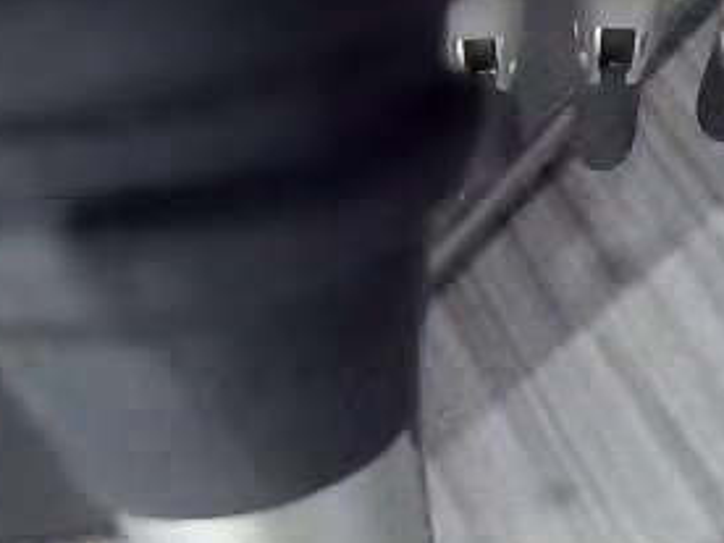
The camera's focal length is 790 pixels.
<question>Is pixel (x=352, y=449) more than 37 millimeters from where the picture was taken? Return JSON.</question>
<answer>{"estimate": true}</answer>
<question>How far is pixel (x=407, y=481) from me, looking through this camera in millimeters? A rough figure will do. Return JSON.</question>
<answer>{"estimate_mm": 66}</answer>
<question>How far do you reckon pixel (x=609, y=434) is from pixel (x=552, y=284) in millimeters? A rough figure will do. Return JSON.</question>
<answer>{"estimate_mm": 160}</answer>
